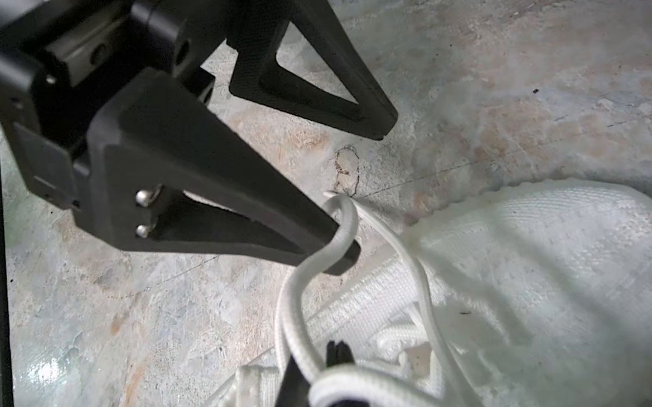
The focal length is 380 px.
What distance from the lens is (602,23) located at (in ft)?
0.66

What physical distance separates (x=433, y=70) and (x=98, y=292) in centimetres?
28.2

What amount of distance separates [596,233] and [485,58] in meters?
0.12

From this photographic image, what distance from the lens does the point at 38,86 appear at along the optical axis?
3.32 inches

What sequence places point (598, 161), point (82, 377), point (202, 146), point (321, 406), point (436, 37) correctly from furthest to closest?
point (82, 377), point (436, 37), point (598, 161), point (202, 146), point (321, 406)

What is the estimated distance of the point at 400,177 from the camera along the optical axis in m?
0.22

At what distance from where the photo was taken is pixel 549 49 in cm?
20.8

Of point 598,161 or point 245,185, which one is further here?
point 598,161

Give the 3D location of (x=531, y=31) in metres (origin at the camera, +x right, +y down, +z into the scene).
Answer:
(0.122, -0.096, 0.216)

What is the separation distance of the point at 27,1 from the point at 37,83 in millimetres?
37

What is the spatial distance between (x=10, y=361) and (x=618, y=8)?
1.547 feet

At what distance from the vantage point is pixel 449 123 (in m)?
0.22

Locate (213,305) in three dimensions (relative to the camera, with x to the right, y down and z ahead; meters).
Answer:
(-0.071, 0.058, 0.244)

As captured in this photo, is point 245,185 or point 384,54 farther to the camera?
point 384,54

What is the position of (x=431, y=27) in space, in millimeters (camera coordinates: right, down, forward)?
(72, -112, 244)

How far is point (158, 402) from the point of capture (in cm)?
23.8

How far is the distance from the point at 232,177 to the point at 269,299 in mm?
138

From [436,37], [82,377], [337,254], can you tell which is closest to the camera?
[337,254]

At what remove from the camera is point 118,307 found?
275 millimetres

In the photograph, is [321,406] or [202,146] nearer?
[321,406]

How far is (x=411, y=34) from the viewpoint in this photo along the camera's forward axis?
24.9cm

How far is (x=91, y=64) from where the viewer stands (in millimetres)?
94

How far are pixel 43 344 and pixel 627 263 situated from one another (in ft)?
1.20
